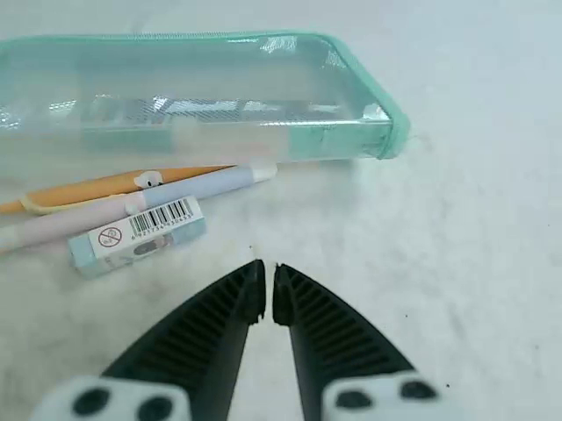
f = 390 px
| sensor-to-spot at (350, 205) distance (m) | 0.227 |
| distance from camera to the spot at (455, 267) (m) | 0.212 |
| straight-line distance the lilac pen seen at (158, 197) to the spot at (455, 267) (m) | 0.163 |
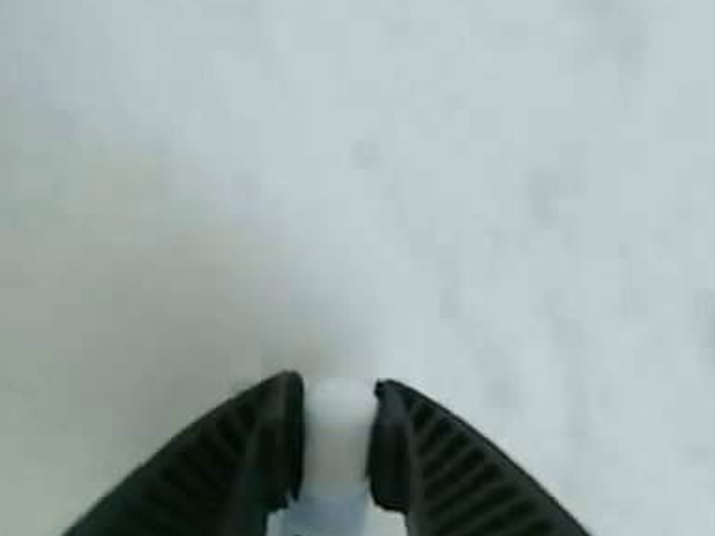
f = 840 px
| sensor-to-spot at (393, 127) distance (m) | 0.146 |
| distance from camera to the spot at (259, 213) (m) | 0.153 |
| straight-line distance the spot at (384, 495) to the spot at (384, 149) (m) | 0.059 |
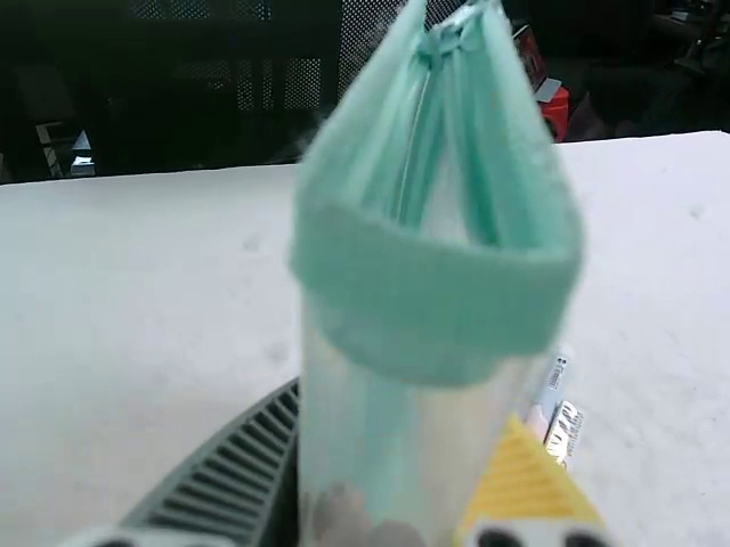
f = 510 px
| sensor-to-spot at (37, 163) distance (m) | 1.348 |
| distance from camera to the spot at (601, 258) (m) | 0.423 |
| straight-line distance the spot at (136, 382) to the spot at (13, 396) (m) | 0.060 |
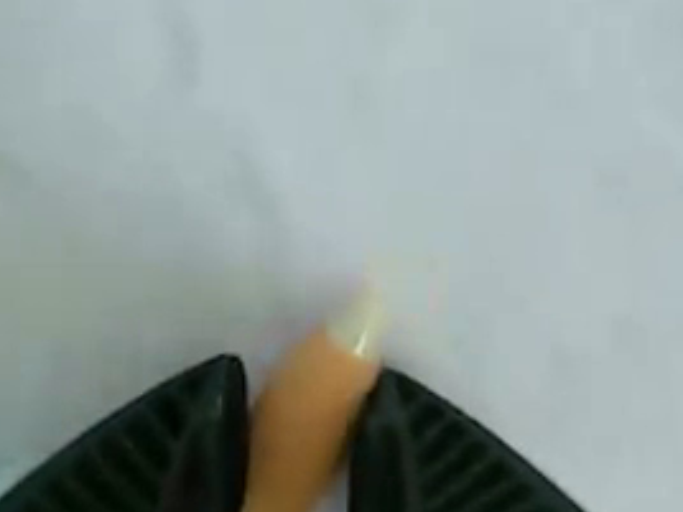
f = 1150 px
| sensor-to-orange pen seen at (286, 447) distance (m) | 0.131 |
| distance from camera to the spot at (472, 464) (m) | 0.112 |
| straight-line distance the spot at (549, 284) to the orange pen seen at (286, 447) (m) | 0.035 |
